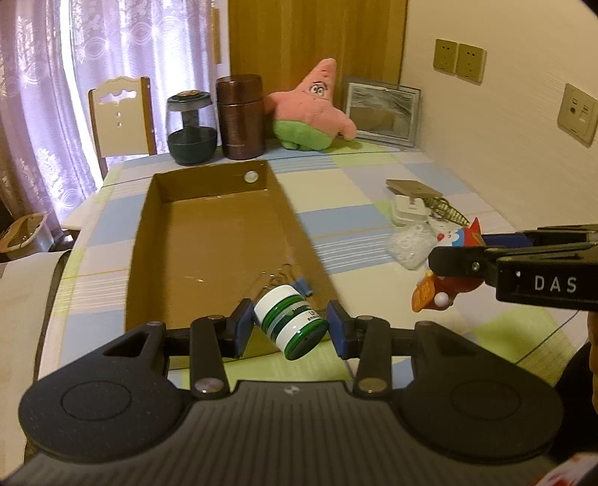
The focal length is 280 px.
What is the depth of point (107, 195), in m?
0.51
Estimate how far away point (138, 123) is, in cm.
104.0
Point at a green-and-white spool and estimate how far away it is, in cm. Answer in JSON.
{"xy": [289, 321], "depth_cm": 13.3}
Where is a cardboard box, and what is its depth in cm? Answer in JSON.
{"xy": [210, 230], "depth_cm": 43.1}
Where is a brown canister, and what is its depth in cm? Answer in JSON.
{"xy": [237, 93], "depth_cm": 54.4}
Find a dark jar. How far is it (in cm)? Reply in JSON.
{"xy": [191, 130], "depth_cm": 57.5}
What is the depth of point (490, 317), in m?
0.30
